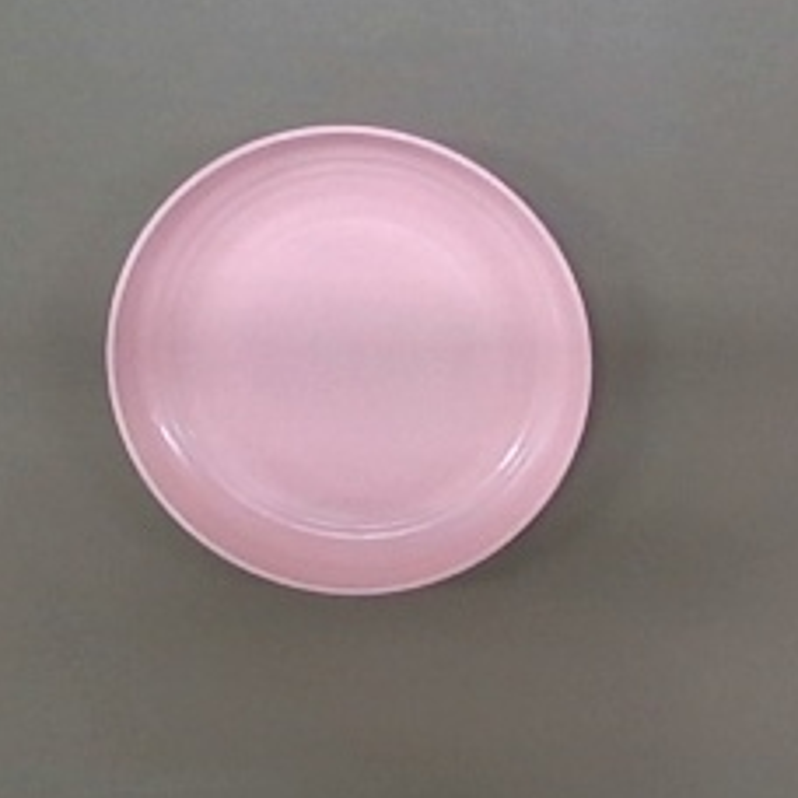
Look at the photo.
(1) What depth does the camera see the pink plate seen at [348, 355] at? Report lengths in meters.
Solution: 0.58
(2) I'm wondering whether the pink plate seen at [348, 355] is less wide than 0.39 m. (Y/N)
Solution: Y
